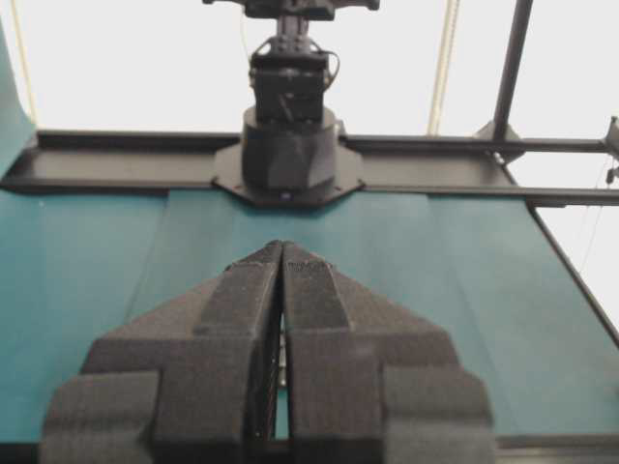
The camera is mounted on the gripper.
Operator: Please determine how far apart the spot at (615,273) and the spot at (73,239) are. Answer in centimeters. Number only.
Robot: 58.0
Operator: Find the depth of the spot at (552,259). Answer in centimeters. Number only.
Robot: 65.6
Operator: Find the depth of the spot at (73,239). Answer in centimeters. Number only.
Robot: 66.6
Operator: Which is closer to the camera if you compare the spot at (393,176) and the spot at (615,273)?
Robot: spot at (615,273)
